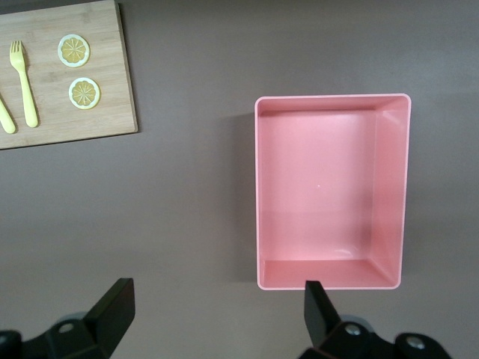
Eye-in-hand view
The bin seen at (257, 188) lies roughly 310 mm from the fingertips.
